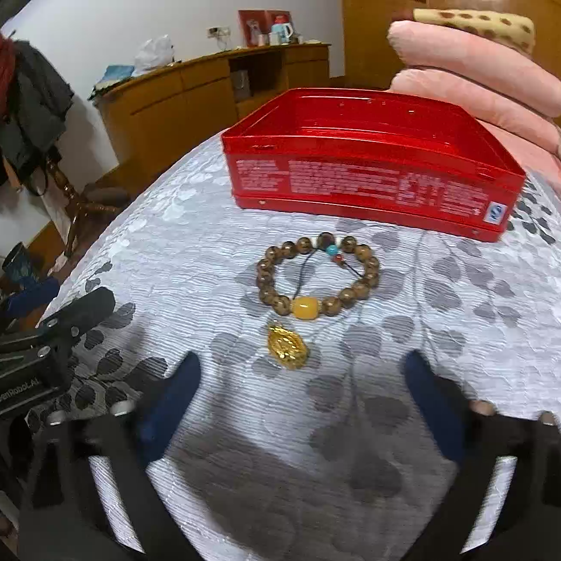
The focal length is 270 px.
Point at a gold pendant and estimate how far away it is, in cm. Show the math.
Pixel: (286, 345)
Opposite edges: (274, 357), (297, 334)
Size in the image = √((297 − 274)² + (357 − 334)²) = 33 px
True size ≈ 1.7 cm
Depth = focal length × true size ÷ size in the image = 270 × 1.7 ÷ 33 = 13.9 cm
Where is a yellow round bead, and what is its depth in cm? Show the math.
Pixel: (306, 306)
Opposite edges: (291, 308), (318, 308)
Size in the image = 318 − 291 = 27 px
True size ≈ 1.5 cm
Depth = focal length × true size ÷ size in the image = 270 × 1.5 ÷ 27 = 15.0 cm
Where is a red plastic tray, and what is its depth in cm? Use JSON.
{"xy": [409, 160], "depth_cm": 15.5}
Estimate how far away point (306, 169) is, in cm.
18.1
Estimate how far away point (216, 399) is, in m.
0.12
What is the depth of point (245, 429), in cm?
11.3
